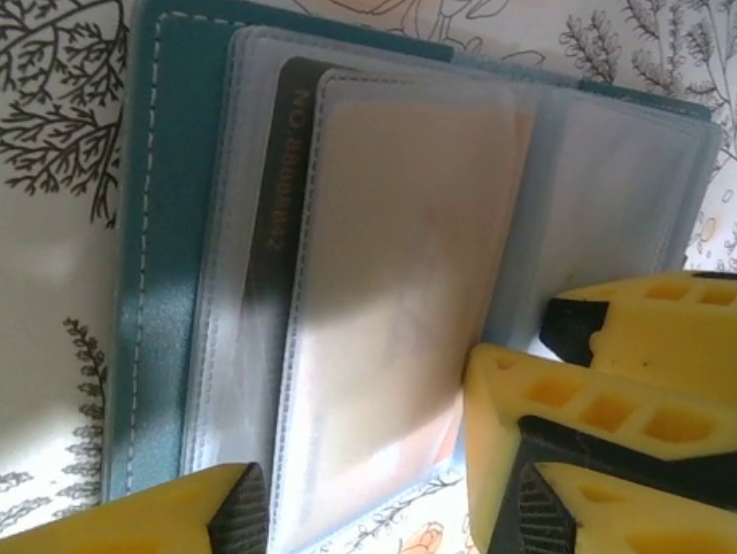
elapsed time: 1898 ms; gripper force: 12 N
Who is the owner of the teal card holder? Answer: The photo cannot tell.
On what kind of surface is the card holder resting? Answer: It rests on a white surface printed with plants and flowers.
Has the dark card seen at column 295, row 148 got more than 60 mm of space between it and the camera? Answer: yes
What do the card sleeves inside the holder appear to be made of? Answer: Clear, flexible plastic.
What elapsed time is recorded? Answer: The recorded elapsed time is 1898 ms.
